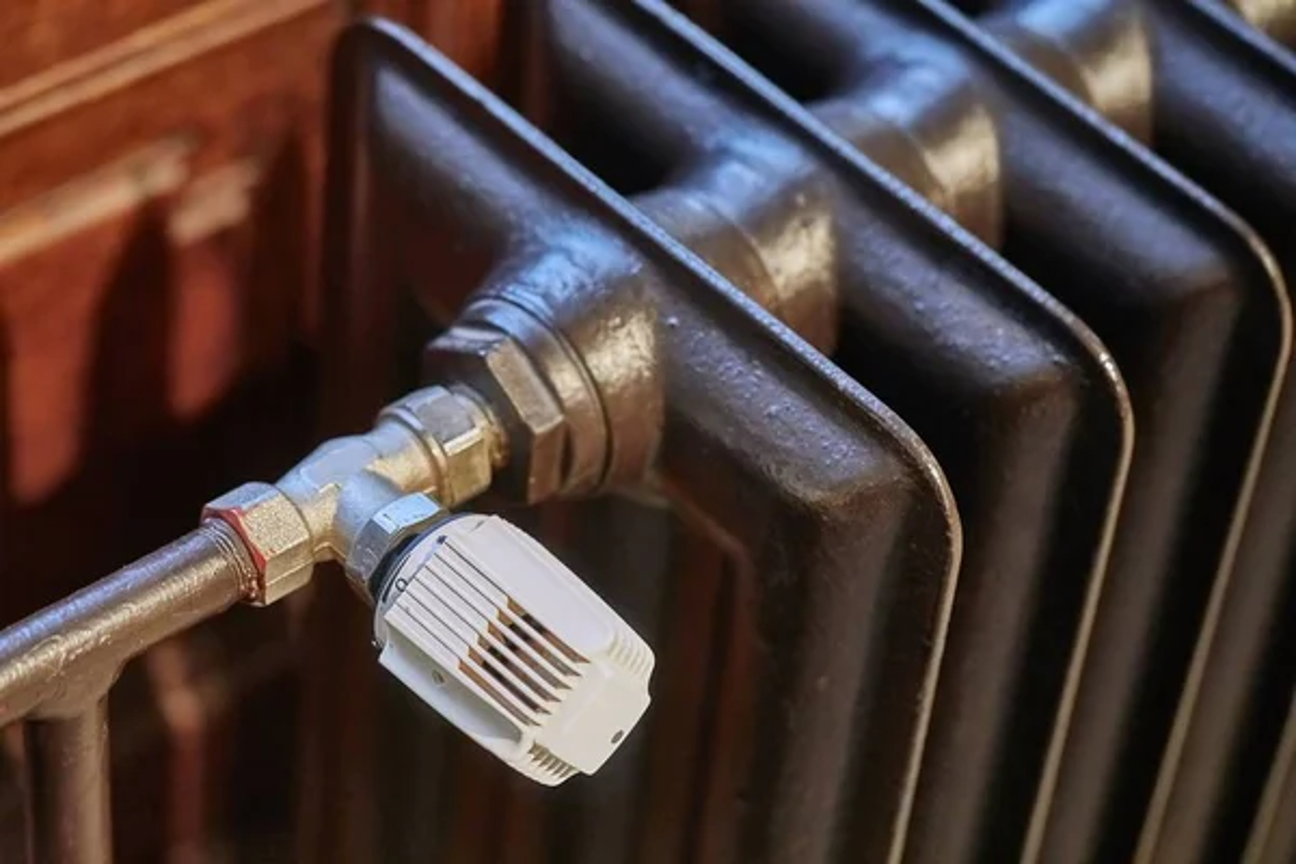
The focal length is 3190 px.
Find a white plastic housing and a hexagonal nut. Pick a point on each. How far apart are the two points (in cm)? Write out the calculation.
White plastic housing: at (513, 649), depth ≈ 76.8 cm
Hexagonal nut: at (510, 405), depth ≈ 85.6 cm
Gap in the image plane ≈ 6.0 cm
Depth gap = 85.6 - 76.8 = 8.8 cm
Straight-line distance = √(gap in the image plane² + depth gap²) = √(6.0² + 8.8²) = 10.7 cm
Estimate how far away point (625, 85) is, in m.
0.975
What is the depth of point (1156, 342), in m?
0.961
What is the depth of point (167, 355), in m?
0.978
